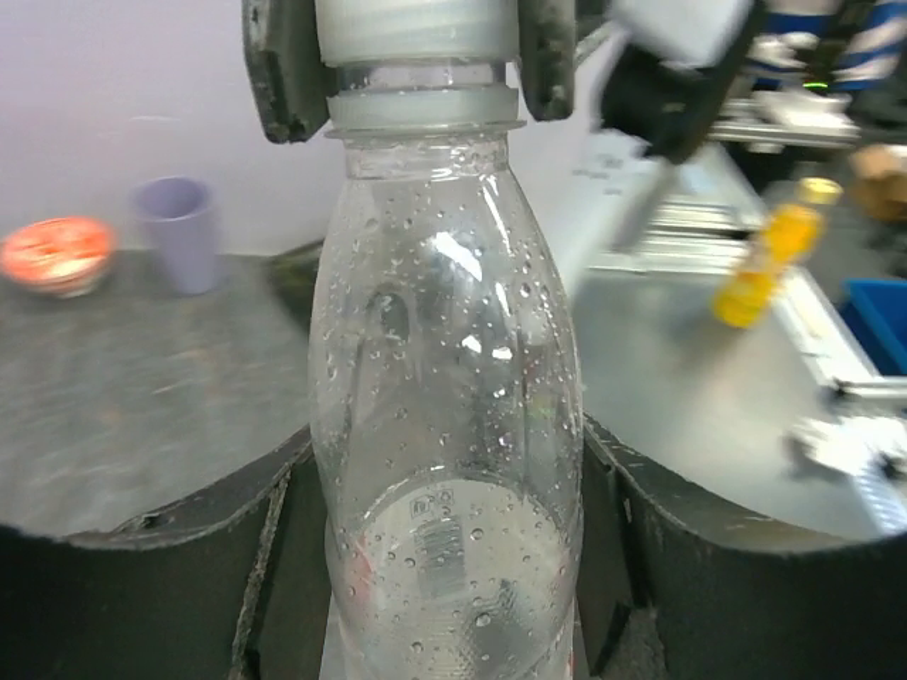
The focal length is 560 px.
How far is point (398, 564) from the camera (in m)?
0.094
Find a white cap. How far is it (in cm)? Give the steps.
Location: (360, 31)
Opposite edges: (318, 33), (517, 33)
Span in the image = 517 - 318 = 199 px
Actual span ~ 2.9 cm
Depth = focal length * actual span / span in the image = 560 * 2.9 / 199 = 8.2 cm
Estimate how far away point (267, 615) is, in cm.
7.9
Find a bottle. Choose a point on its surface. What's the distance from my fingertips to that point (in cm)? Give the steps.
Where the fingertips would meet: at (455, 411), depth ~ 14.9 cm
Bottle: at (445, 376), depth ~ 9.0 cm
Ahead = object depth - fingertip depth = 9.0 - 14.9 = -5.9 cm
Right of the fingertips ~ -0.1 cm
Down from the fingertips ~ -1.3 cm
Straight-line distance = sqrt(ahead**2 + right**2 + down**2) = sqrt((-5.9)**2 + (-0.1)**2 + (-1.3)**2) = 6.0 cm
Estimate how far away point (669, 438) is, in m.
0.648
